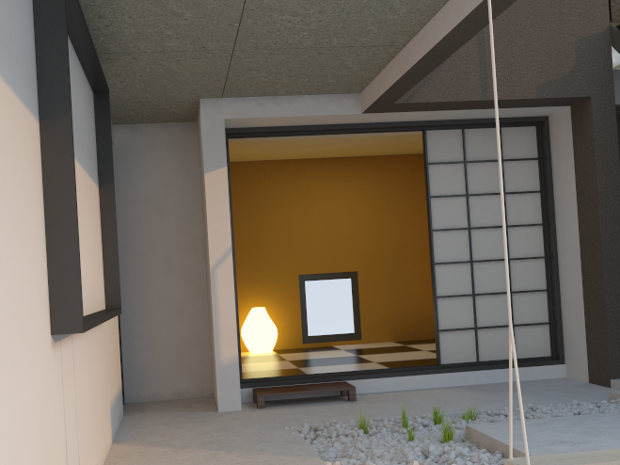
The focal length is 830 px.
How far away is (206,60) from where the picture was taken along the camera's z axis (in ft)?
15.9

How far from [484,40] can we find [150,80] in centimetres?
232

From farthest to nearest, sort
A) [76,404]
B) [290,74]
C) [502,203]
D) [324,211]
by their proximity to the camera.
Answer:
1. [324,211]
2. [290,74]
3. [76,404]
4. [502,203]

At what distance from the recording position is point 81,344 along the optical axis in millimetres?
3537

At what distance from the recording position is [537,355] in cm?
658

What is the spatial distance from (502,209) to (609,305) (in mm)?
4070

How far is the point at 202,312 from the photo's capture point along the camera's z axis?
21.4 feet

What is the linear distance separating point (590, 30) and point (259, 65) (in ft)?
8.17

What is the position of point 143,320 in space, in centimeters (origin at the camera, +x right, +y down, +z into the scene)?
(-131, 69, 645)

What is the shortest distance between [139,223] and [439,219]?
235 centimetres

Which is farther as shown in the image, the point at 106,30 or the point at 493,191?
the point at 493,191

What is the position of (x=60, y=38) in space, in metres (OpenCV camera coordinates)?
(-0.84, -0.65, 2.78)

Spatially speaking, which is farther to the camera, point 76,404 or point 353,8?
point 353,8

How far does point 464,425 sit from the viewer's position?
4.71 meters

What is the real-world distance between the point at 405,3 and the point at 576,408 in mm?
2629

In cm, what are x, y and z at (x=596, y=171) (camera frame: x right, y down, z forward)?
(200, -42, 591)

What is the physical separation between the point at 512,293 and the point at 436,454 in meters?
2.75

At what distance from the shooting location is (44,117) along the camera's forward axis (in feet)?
9.03

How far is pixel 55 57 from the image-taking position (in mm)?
2773

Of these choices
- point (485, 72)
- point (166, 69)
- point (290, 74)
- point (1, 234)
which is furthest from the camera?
point (485, 72)

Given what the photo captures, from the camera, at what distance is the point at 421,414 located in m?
5.00

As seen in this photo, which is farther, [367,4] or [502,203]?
[367,4]

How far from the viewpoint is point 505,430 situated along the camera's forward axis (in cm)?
422
